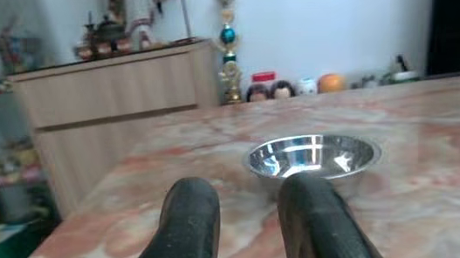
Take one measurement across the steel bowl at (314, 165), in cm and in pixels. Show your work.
True size ~ 12.7 cm
Endpoints: (246, 164), (370, 166)
Size in the image = sqrt((370 - 246)**2 + (166 - 164)**2) = 124 px
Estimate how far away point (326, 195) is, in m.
0.087
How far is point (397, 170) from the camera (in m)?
0.424
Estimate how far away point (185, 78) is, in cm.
102.8
